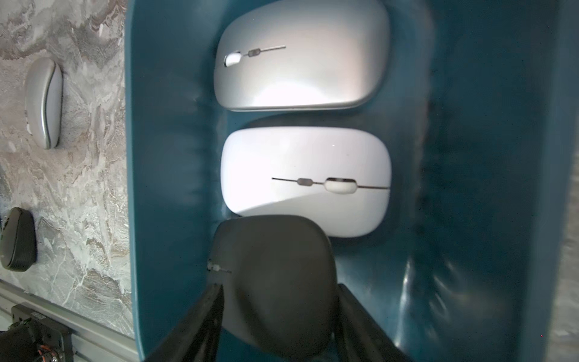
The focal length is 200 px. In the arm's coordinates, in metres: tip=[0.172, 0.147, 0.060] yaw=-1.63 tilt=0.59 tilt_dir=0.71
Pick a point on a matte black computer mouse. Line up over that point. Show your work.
Matte black computer mouse: pixel (275, 257)
Going straight down, the gripper lands at: (279, 293)
Offset right in the image ≈ -0.001 m
Offset up in the image ≈ 0.016 m
Image right, in the arm's axes = (cos(yaw), sin(yaw)) = (cos(-1.63), sin(-1.63)) = (-0.059, -0.998)
Image up, in the arm's axes = (-sin(yaw), cos(yaw)) = (0.998, -0.059)
Move = offset right × image right + offset up × image up = -0.001 × (-0.059, -0.998) + 0.016 × (0.998, -0.059) = (0.016, 0.000) m
Target = tip + move = (0.172, 0.147) + (0.016, 0.000) = (0.188, 0.147) m
Length of the move = √(0.016² + 0.000²) = 0.016 m
Lined up before the move (within 0.02 m)? 0.016 < 0.02, so yes
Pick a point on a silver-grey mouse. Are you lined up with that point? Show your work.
Silver-grey mouse: pixel (300, 59)
Going straight down, the gripper lands at: (279, 293)
Offset right in the image ≈ 0.001 m
Offset up in the image ≈ 0.110 m
Image right, in the arm's axes = (cos(yaw), sin(yaw)) = (cos(-1.63), sin(-1.63)) = (-0.059, -0.998)
Image up, in the arm's axes = (-sin(yaw), cos(yaw)) = (0.998, -0.059)
Move = offset right × image right + offset up × image up = 0.001 × (-0.059, -0.998) + 0.110 × (0.998, -0.059) = (0.110, -0.007) m
Target = tip + move = (0.172, 0.147) + (0.110, -0.007) = (0.282, 0.140) m
Length of the move = √(0.110² + (-0.007)²) = 0.110 m
Lined up (within 0.02 m)? 0.110 ≥ 0.02, so no
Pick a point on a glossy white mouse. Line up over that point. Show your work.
Glossy white mouse: pixel (307, 175)
Going straight down, the gripper lands at: (279, 293)
Offset right in the image ≈ 0.006 m
Offset up in the image ≈ 0.051 m
Image right, in the arm's axes = (cos(yaw), sin(yaw)) = (cos(-1.63), sin(-1.63)) = (-0.059, -0.998)
Image up, in the arm's axes = (-sin(yaw), cos(yaw)) = (0.998, -0.059)
Move = offset right × image right + offset up × image up = 0.006 × (-0.059, -0.998) + 0.051 × (0.998, -0.059) = (0.051, -0.009) m
Target = tip + move = (0.172, 0.147) + (0.051, -0.009) = (0.223, 0.138) m
Length of the move = √(0.051² + (-0.009)²) = 0.052 m
Lined up before the move (within 0.02 m)? 0.052 ≥ 0.02, so no
